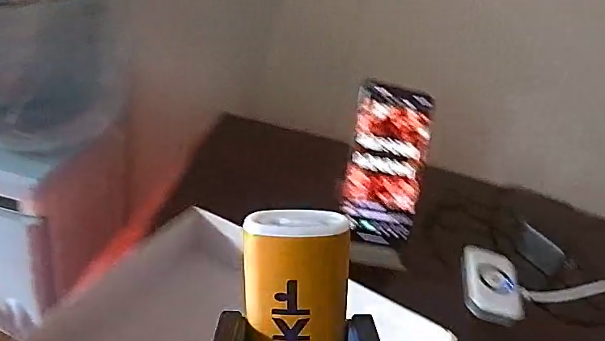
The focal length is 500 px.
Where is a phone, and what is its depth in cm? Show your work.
Location: (391, 130)
Edge pixels: (372, 242), (399, 88)
Size in pixels = √((399 − 372)² + (242 − 88)²) = 156 px
Actual size ≈ 15.9 cm
Distance = focal length × actual size / size in pixels = 500 × 15.9 / 156 = 51.0 cm
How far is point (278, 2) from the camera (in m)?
0.66
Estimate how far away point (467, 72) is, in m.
0.67
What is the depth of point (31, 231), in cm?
59.1
